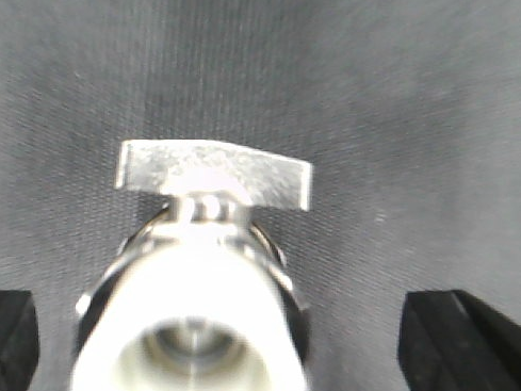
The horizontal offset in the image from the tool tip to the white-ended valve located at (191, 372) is 0.3 in left.
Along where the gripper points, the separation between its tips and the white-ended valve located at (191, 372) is 0.3 in.
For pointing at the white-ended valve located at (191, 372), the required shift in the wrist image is down.
